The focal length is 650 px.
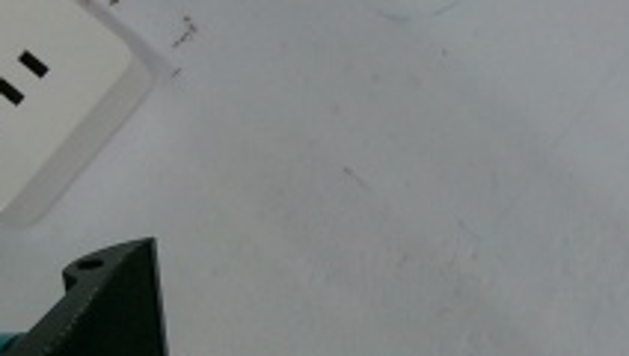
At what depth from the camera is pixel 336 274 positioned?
27.2cm

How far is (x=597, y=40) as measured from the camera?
28.9 cm

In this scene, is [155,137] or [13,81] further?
[155,137]

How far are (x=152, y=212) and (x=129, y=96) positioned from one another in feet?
0.160

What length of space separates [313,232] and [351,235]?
16 mm

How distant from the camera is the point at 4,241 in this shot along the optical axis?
27.7cm

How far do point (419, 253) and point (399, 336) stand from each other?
0.119ft

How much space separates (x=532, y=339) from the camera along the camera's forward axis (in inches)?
10.45

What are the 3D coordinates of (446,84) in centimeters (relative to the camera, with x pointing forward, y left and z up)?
(28.6, -5.8, 4.1)

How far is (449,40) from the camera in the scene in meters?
0.289

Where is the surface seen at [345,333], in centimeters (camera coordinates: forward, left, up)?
(26.7, -1.3, -6.6)

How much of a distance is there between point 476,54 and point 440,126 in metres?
0.036

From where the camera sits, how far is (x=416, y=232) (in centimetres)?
27.4

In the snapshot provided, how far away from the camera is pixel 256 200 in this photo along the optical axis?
27.8cm

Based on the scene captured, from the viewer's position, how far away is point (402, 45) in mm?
289

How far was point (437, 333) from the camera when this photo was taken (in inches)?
10.49

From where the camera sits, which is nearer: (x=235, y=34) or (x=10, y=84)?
(x=10, y=84)

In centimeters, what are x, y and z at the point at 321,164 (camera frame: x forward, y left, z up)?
(28.0, -0.4, 0.5)

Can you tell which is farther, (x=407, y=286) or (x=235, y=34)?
(x=235, y=34)

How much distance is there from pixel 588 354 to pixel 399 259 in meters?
0.091
